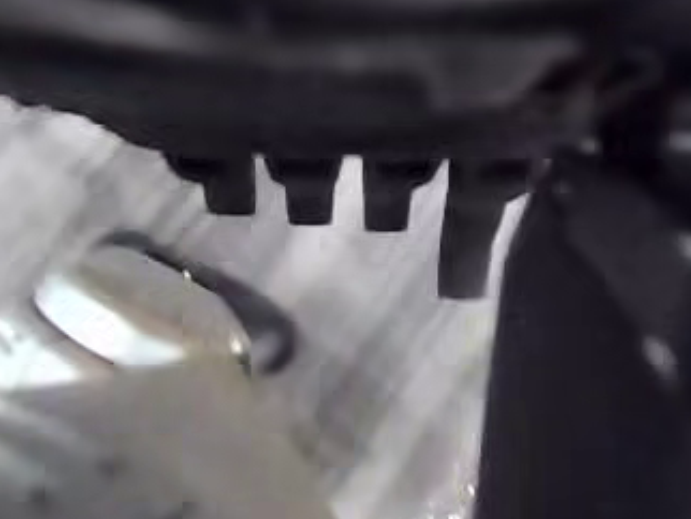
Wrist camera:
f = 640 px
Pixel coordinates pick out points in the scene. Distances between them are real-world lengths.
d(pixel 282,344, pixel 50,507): 49.7 centimeters
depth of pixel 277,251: 61.8 centimeters
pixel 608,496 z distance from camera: 4.9 centimeters
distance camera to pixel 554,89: 5.3 centimeters
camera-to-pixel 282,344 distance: 58.2 centimeters
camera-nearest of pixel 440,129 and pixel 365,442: pixel 440,129
